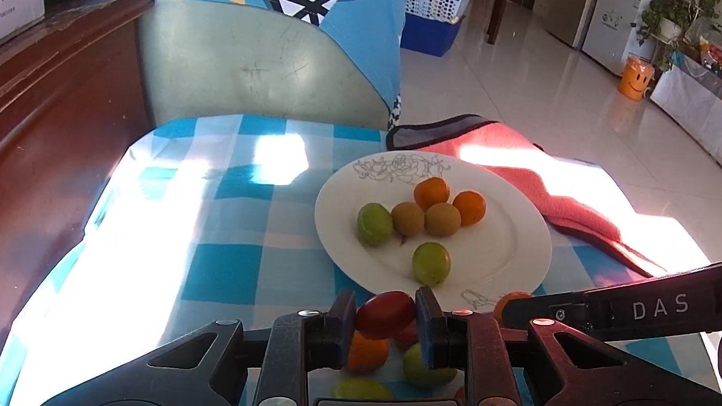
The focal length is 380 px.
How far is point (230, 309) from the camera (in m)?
0.233
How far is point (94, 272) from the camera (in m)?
0.232
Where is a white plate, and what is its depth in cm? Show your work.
Location: (501, 255)
Edges: (316, 201), (551, 258)
Size in the image = sqrt((551 - 316)^2 + (258 - 201)^2) = 242 px
Real size ≈ 20.3 cm
Distance from the camera = focal length * real size / size in the image = 380 * 20.3 / 242 = 31.9 cm
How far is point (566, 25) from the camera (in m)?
2.720
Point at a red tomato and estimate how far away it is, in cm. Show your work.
Location: (389, 312)
Edges: (362, 333), (409, 295)
Size in the image = sqrt((409 - 362)^2 + (333 - 295)^2) = 60 px
Real size ≈ 2.3 cm
Distance from the camera = focal length * real size / size in the image = 380 * 2.3 / 60 = 14.6 cm
